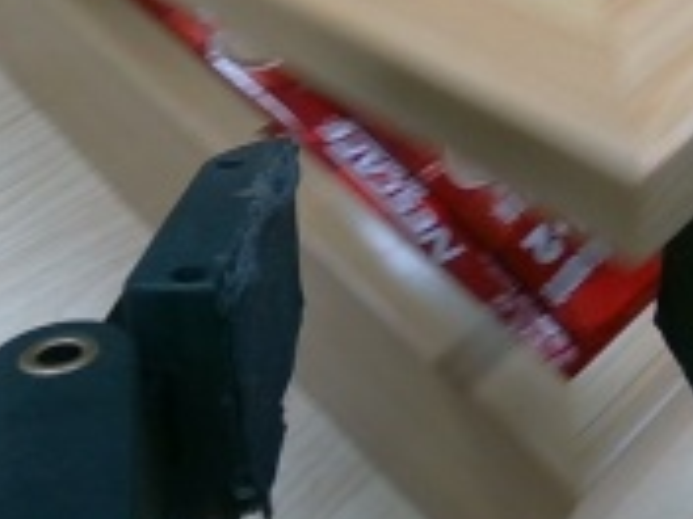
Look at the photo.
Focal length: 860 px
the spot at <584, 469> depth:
12 cm
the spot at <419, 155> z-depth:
17 cm
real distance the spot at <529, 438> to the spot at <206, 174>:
6 cm
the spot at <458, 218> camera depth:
16 cm
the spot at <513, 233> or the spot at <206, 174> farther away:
the spot at <513, 233>
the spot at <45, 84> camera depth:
23 cm
